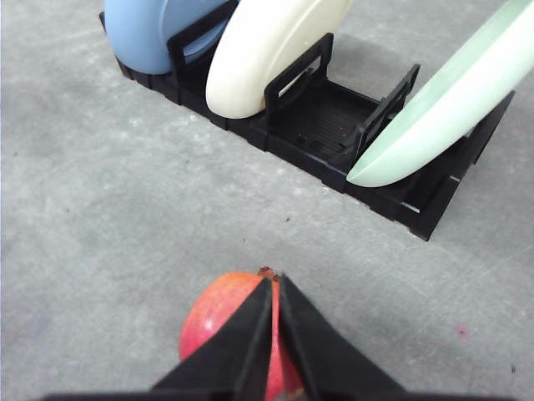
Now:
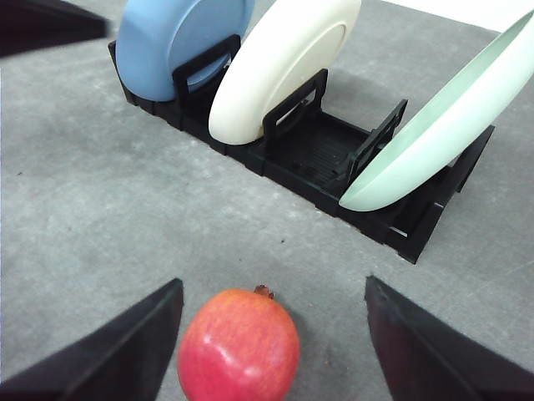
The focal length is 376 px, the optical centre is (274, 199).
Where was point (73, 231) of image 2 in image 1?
[72, 213]
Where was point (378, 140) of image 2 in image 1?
[388, 110]
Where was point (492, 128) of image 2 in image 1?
[512, 94]
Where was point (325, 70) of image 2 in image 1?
[331, 35]
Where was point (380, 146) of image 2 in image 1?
[390, 116]
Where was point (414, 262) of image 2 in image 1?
[426, 239]
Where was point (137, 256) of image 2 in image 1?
[137, 237]
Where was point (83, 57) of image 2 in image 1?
[76, 29]
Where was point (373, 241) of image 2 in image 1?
[383, 218]
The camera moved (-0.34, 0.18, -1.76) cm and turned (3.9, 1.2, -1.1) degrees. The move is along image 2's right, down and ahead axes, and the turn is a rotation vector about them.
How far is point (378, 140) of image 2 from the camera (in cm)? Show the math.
In image 1: (388, 110)
Lens distortion: small
Corrected for the turn = (388, 110) rotated by (-3.9, -1.2, 1.1) degrees = (379, 139)
Disparity in x = 379 - 378 = 1 px, too small to triangulate
Depth by eye ≈ 35.8 cm
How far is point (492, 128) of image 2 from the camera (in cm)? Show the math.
In image 1: (512, 94)
Lens distortion: small
Corrected for the turn = (512, 94) rotated by (-3.9, -1.2, 1.1) degrees = (499, 127)
Disparity in x = 499 - 492 = 7 px, too small to triangulate
Depth by eye ≈ 33.7 cm
